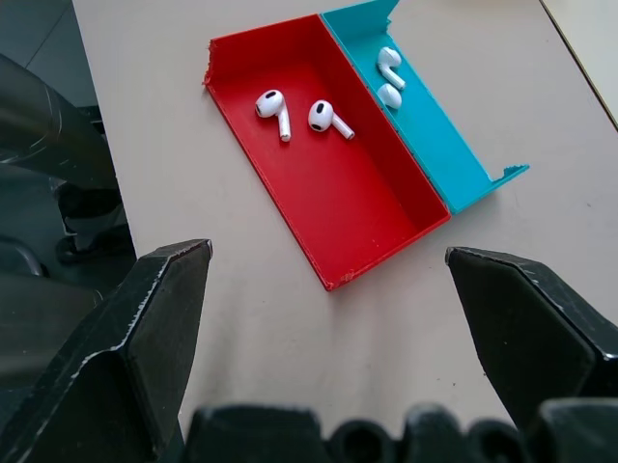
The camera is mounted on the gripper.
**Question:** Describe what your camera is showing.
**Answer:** A red and blue tray holding white earbuds, two in the red part and two in the blue part, sits on a pale table beyond the open black gripper jaws.

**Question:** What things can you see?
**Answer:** I can see white earbuds, a red tray section joined to a blue one, a pale tabletop, and the dark jaws of my gripper.

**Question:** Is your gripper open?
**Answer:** Yes, my two dark jaws are spread apart.

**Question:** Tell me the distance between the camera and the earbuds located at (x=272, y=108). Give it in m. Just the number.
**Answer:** 0.223

